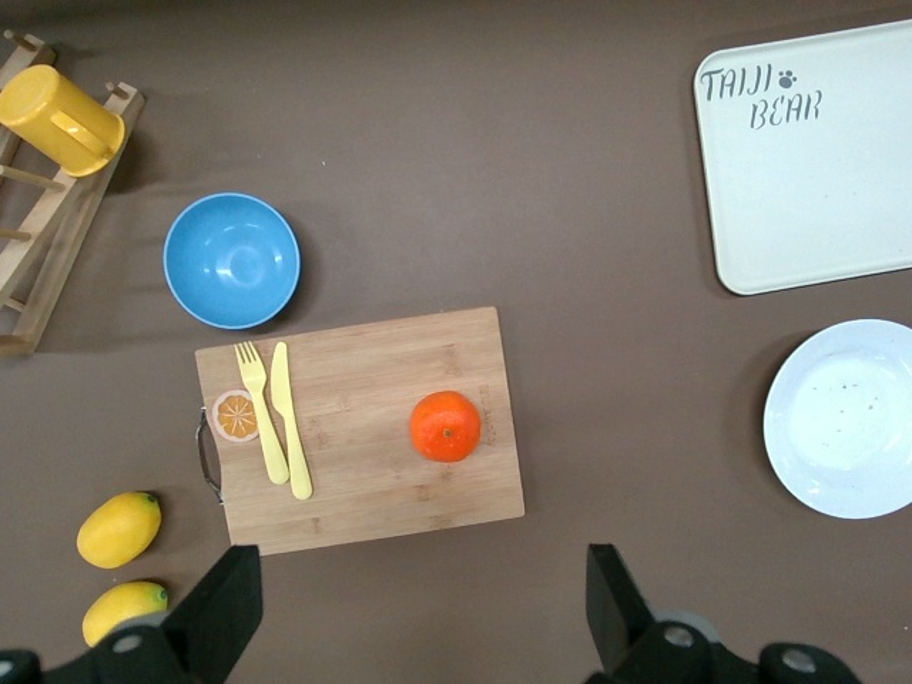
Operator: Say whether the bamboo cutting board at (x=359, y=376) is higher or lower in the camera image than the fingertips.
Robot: higher
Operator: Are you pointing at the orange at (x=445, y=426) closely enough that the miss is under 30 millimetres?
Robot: no
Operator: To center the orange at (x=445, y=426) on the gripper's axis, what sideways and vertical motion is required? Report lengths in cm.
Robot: left: 0.5 centimetres, then down: 5.0 centimetres
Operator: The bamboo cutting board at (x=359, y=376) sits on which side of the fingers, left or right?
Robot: left
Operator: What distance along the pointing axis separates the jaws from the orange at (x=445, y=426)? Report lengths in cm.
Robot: around 38.2 centimetres
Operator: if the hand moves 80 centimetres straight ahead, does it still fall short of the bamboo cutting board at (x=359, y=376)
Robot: no
